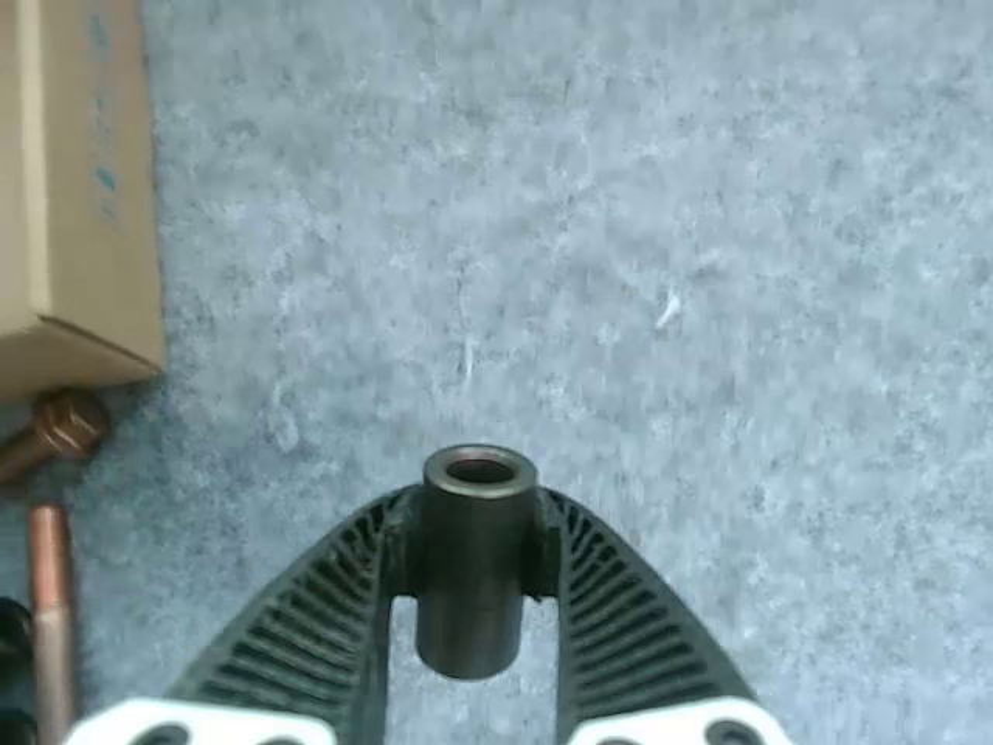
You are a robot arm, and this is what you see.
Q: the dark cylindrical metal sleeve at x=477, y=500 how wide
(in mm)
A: 16 millimeters wide.
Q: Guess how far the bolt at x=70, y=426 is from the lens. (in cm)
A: Looks like 18.7 centimeters.
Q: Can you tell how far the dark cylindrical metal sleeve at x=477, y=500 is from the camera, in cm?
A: I'd estimate 10.8 centimeters.
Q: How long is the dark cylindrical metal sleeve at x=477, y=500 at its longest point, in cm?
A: 3.9 centimeters, roughly.
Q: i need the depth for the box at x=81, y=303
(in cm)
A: Roughly 16.5 centimeters from the viewpoint.
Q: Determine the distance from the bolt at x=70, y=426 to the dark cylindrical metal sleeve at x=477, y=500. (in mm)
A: Approximately 137 millimeters.
